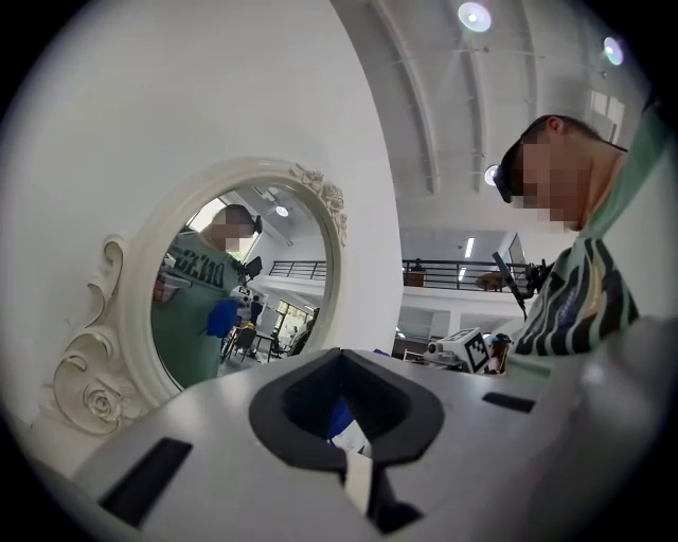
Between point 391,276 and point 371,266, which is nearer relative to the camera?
point 371,266

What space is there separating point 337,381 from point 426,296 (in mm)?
4079

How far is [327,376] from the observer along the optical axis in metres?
0.089

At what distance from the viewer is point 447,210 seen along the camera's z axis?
4597mm

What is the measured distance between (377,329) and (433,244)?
5.612m

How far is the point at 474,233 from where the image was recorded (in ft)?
14.861

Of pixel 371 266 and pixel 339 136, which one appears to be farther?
pixel 371 266

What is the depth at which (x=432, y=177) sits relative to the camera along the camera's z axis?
13.691 feet

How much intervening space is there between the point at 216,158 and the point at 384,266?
106.4 cm

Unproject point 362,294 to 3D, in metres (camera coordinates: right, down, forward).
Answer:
(0.113, 0.112, 0.763)

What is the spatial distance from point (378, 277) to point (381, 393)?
0.952m

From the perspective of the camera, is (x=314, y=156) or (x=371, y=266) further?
(x=371, y=266)

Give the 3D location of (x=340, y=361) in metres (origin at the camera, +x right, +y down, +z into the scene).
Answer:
(0.001, 0.060, 0.098)

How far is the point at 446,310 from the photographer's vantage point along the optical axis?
3.194 m

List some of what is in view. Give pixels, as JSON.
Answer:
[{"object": "mirror", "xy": [245, 286]}]

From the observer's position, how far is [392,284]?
1.374m

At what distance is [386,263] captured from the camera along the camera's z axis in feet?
3.803

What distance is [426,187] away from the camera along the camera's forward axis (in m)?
4.430
